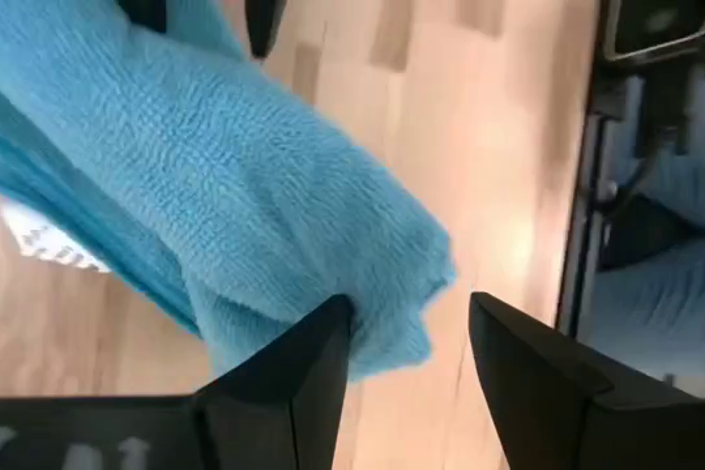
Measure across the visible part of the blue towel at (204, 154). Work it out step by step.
Real size ≈ 7.9 cm
Edges: (116, 271), (264, 76)
Apparent size = √((264 - 116)² + (271 - 76)²) = 245 px
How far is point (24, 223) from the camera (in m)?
0.128
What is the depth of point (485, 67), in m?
0.188
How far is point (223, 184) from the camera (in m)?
0.117
